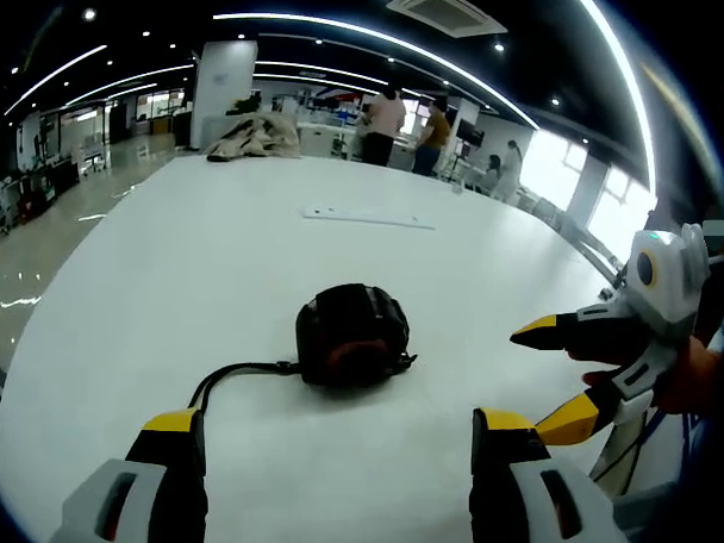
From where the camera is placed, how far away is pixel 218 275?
276 millimetres

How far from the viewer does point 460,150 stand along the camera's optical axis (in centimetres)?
367.2

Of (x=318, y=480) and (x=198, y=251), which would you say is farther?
(x=198, y=251)

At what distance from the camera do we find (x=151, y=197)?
416 mm

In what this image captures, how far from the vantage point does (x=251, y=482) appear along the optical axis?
116mm

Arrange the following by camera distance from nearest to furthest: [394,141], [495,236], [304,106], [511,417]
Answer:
[511,417] < [495,236] < [394,141] < [304,106]

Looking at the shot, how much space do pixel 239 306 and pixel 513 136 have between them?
671.2 centimetres

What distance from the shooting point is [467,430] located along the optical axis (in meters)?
0.189

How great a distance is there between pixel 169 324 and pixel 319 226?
294 mm

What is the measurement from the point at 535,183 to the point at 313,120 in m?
4.844

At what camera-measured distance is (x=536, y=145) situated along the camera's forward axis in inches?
165.93

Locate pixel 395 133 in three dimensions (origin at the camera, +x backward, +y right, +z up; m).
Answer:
(-2.678, 0.417, 1.642)

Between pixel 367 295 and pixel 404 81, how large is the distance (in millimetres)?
6924

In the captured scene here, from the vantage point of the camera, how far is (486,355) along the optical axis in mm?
275

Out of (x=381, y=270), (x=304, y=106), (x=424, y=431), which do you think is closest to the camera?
(x=424, y=431)

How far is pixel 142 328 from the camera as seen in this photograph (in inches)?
7.19

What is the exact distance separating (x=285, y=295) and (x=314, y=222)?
20.5 cm

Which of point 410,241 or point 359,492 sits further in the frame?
point 410,241

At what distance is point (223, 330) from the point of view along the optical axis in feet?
0.711

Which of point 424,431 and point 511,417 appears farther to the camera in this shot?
point 424,431

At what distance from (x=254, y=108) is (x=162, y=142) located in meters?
2.862

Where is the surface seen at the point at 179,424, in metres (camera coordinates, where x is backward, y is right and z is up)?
(-0.062, -0.067, -0.055)

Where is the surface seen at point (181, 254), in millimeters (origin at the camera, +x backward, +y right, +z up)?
(-289, -252, 29)
